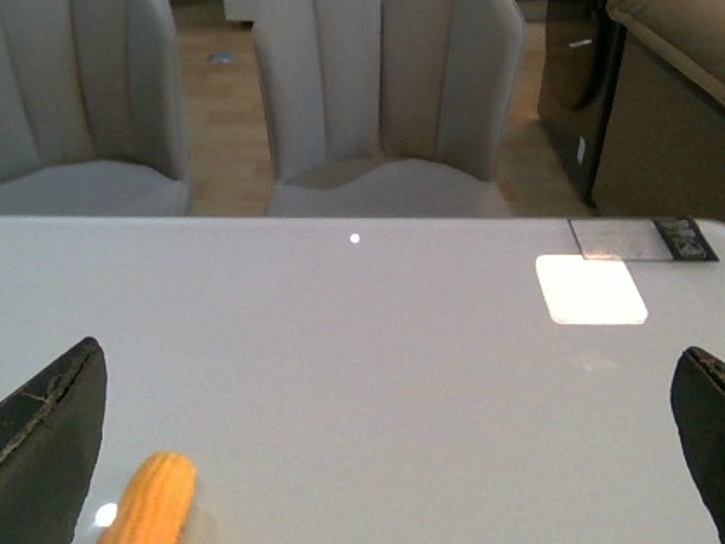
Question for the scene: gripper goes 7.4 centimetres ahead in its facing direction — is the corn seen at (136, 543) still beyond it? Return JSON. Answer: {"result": true}
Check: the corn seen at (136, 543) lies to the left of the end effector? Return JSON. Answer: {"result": true}
